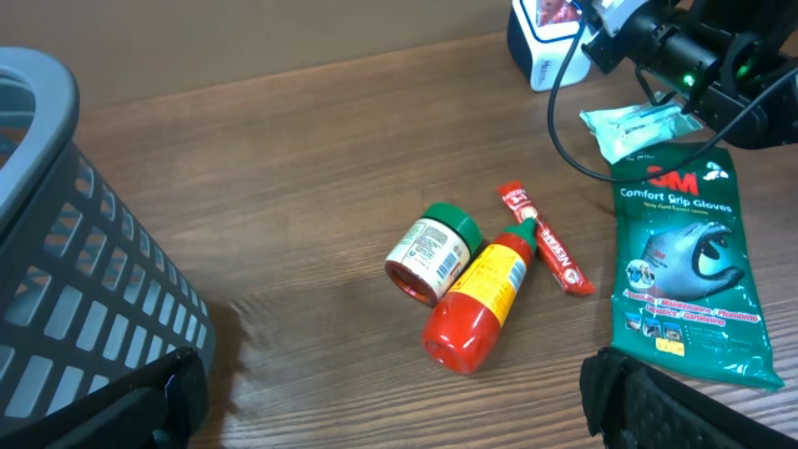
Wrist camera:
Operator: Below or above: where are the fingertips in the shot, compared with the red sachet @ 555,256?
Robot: The fingertips appear below the red sachet @ 555,256 in the shot.
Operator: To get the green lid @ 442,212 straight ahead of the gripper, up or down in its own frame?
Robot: It's down in the gripper's frame.
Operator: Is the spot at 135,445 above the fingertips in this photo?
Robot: No.
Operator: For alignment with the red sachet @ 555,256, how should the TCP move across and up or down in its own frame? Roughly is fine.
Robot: Shift 16 centimeters right and 14 centimeters down.
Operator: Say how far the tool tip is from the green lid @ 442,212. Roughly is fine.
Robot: Looks like 31 centimeters.
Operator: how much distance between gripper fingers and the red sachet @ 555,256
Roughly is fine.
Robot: I estimate 36 centimeters.
